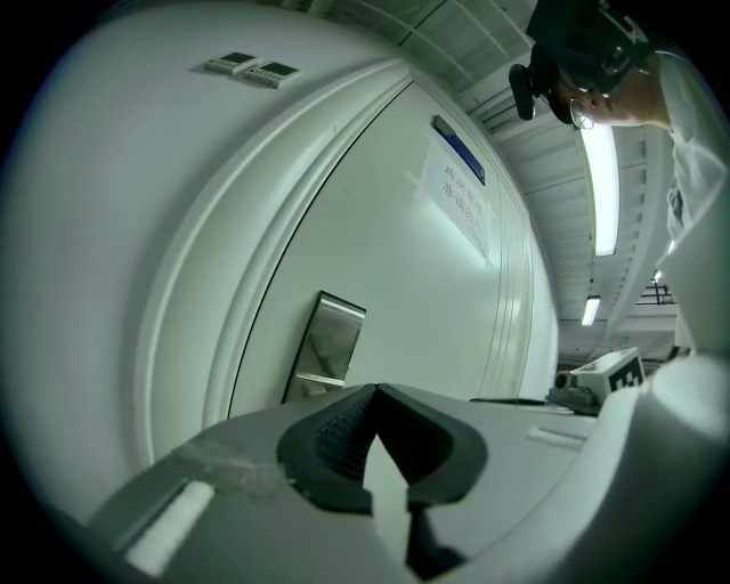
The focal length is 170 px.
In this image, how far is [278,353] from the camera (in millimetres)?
183

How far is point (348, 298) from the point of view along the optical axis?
0.765 feet

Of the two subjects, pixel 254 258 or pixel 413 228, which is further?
pixel 413 228

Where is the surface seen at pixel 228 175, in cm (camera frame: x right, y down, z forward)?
(-14.7, -12.5, 13.0)

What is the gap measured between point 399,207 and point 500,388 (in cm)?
71.9

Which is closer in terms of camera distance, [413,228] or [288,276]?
[288,276]

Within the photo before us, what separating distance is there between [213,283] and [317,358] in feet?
0.47

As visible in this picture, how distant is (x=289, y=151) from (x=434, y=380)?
1.506 ft

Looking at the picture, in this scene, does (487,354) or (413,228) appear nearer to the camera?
(413,228)

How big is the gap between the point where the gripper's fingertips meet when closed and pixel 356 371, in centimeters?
14.4

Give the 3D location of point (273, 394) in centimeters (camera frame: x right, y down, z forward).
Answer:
(-11.4, 12.1, 17.5)

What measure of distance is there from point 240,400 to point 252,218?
20.9 cm

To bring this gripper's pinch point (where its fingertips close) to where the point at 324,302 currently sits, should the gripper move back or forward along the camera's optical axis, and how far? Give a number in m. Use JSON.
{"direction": "forward", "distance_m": 0.100}

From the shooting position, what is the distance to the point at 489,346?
45.2cm

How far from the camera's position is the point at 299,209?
195mm

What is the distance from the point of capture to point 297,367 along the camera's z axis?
0.19 metres

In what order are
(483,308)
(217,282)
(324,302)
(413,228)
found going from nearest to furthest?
(217,282) → (324,302) → (413,228) → (483,308)

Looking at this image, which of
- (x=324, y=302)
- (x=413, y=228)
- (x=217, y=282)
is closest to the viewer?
(x=217, y=282)

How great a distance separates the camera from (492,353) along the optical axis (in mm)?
461

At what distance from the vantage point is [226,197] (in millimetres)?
134

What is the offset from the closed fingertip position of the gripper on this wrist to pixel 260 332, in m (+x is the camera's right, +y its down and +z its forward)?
(-0.129, -0.009, 0.064)

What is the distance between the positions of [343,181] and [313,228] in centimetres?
9.4

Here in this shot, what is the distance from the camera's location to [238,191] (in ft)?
0.46

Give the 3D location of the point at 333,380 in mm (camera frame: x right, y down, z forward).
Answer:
(-46, 116, 212)

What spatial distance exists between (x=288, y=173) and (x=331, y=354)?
235mm

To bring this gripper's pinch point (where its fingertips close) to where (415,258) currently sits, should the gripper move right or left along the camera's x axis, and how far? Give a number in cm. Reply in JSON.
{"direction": "right", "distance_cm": 7.9}

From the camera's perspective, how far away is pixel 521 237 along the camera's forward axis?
0.71 metres
